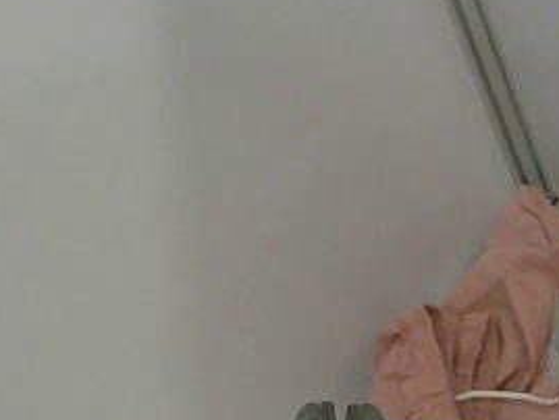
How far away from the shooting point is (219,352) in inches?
30.17

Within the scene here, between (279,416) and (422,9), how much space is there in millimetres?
435

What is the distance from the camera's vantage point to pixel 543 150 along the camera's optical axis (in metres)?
1.03

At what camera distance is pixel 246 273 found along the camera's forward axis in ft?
2.57

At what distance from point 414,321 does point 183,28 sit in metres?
0.31

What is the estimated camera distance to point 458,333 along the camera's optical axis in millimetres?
792

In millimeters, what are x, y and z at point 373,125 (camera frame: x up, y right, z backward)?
(80, 93, -889)

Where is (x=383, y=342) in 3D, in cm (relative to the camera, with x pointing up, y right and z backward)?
(-12.0, 9.5, -80.4)

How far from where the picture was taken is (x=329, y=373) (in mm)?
856

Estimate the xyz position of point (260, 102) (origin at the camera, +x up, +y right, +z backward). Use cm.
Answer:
(9.0, -1.4, -79.2)

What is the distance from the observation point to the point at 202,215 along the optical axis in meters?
0.75

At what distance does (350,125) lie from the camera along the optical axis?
868 millimetres

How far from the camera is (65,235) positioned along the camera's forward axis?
0.67 meters

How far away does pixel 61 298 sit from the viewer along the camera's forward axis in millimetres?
669
